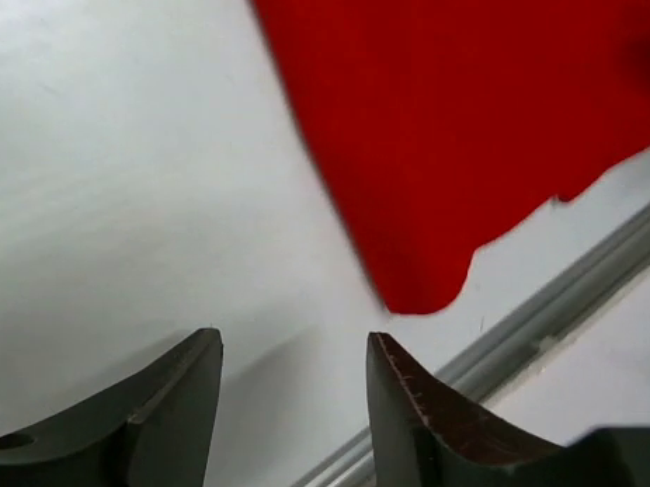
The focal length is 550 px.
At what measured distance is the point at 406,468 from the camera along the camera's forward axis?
0.084 metres

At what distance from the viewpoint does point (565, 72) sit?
238mm

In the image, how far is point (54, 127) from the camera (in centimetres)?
13.3

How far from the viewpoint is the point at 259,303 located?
0.570 ft

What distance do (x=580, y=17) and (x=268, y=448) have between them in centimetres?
21.4

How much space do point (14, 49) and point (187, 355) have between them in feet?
0.262

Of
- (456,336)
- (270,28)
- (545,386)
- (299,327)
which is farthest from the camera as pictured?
(545,386)

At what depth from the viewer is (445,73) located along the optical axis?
7.87 inches

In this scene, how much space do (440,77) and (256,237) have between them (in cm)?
8.9

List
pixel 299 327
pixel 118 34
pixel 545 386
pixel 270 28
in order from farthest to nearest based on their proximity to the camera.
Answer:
pixel 545 386
pixel 299 327
pixel 270 28
pixel 118 34

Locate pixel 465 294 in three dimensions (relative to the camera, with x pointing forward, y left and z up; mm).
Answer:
(229, -58, -21)

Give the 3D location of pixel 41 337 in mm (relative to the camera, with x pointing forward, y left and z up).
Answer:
(138, 73, -24)

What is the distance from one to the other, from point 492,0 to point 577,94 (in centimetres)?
6.7

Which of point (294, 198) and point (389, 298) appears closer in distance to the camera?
point (294, 198)

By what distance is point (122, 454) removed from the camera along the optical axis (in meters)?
0.075

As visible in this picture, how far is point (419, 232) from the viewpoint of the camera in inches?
8.07

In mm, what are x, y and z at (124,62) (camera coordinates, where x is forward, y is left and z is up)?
(139, 50, 45)

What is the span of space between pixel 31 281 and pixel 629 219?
0.282m

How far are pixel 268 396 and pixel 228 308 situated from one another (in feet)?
0.120

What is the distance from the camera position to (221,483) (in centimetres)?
17.8

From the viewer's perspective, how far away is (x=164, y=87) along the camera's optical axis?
14.6 cm

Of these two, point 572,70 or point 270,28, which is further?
point 572,70
